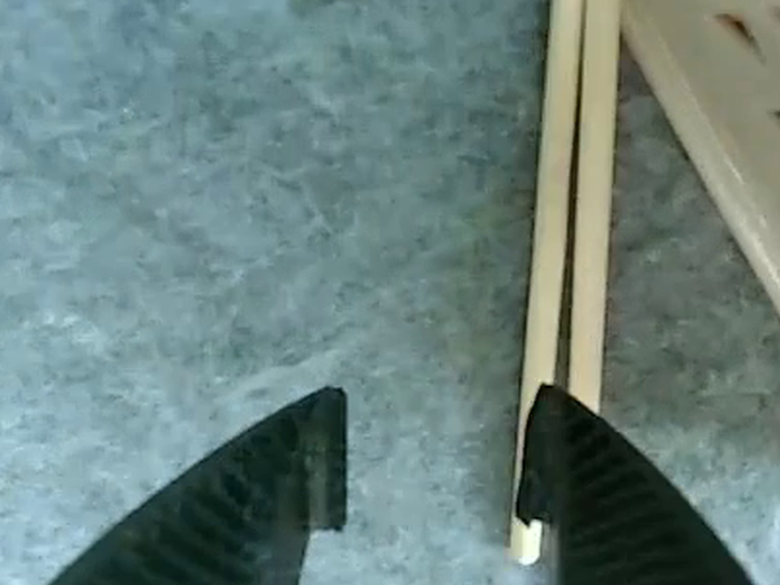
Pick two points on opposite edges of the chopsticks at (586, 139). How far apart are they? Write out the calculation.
Actual span ≈ 1.3 cm
Endpoints: (541, 136), (614, 141)
Apparent span = √((614 − 541)² + (141 − 136)²) = 73 px
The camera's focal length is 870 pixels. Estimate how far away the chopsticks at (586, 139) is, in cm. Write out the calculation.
Distance from the camera = focal length × actual span ÷ apparent span = 870 × 1.3 ÷ 73 = 15.5 cm
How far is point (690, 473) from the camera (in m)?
0.170
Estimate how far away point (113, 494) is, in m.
0.157
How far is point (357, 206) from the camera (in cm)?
15.1
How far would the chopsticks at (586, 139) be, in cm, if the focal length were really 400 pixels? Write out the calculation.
Distance from the camera = focal length × actual span ÷ apparent span = 400 × 1.3 ÷ 73 = 7.1 cm
